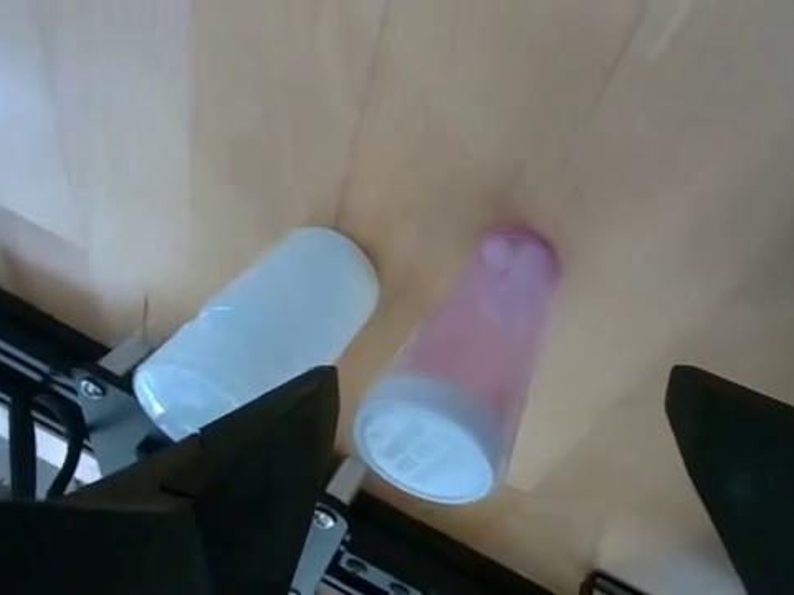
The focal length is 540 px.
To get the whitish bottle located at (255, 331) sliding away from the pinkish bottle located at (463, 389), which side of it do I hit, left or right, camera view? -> right
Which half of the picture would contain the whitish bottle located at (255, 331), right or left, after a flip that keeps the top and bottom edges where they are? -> right
